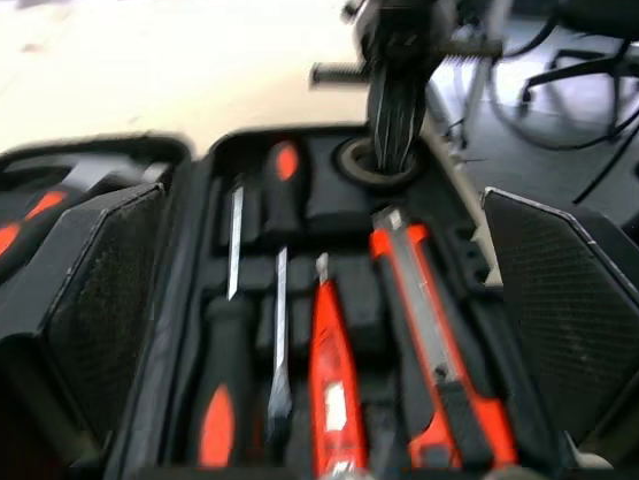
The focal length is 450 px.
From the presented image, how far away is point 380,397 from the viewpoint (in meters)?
0.185

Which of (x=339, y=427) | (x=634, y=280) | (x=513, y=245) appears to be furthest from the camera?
(x=339, y=427)

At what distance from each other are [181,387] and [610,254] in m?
0.156

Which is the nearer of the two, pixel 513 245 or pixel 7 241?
pixel 513 245

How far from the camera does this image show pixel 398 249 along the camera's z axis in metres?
0.226

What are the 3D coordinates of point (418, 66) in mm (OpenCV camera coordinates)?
(57, -100, 260)

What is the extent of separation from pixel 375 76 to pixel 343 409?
0.616 ft

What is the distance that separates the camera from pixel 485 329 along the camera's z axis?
0.632 feet

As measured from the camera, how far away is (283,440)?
0.172 m

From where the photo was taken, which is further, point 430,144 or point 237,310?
point 430,144

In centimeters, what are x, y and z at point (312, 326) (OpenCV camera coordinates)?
(-0.4, 3.8, 20.1)

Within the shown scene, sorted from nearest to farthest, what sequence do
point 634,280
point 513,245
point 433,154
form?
point 634,280 < point 513,245 < point 433,154

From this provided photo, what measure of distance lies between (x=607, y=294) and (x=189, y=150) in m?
0.260

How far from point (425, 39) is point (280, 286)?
15.7cm

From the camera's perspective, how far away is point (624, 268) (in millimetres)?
64

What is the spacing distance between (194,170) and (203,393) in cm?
13.7

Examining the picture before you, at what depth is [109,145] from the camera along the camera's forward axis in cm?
28.4

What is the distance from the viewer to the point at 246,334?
0.633 feet

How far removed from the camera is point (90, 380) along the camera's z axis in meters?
0.063

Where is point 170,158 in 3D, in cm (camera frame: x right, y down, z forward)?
(-9.7, -5.3, 28.8)

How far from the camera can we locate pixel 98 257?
65 millimetres

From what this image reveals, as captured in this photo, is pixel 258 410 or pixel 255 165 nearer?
pixel 258 410

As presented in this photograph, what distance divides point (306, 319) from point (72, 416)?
0.472 feet
